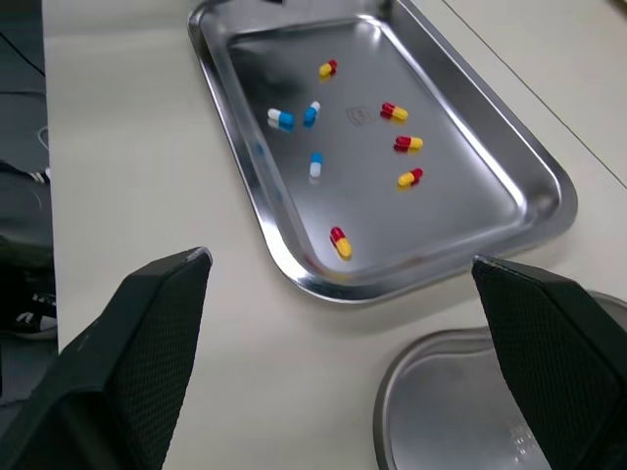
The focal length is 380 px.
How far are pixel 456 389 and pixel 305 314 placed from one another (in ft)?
0.288

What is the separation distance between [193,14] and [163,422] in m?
0.332

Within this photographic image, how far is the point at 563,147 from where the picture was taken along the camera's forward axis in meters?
0.304

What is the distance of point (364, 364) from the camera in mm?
200

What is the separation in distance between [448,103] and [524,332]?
279 mm

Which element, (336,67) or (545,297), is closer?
(545,297)

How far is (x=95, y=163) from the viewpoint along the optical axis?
10.16 inches

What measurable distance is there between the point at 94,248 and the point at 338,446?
176mm

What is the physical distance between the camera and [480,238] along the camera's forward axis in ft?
0.815

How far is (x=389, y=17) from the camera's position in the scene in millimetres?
366

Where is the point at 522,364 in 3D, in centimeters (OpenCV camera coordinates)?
(4.4, 2.7, 7.9)

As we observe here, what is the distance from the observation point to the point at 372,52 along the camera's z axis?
34.3 cm

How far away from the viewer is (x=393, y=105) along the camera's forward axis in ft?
1.014

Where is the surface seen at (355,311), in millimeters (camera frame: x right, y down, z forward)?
(23, 43, 216)

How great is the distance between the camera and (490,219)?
25.8 centimetres

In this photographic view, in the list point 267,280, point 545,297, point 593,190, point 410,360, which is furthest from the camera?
point 593,190

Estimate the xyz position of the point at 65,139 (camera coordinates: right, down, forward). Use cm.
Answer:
(-17.5, -6.8, 26.7)

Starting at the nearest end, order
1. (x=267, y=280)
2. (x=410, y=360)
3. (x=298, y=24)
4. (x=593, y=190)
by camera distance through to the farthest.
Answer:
1. (x=410, y=360)
2. (x=267, y=280)
3. (x=593, y=190)
4. (x=298, y=24)

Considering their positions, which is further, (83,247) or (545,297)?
(83,247)

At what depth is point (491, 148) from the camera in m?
0.288

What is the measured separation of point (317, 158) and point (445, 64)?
150 millimetres

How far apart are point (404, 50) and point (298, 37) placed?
9.7 centimetres

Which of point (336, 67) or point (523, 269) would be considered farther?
point (336, 67)
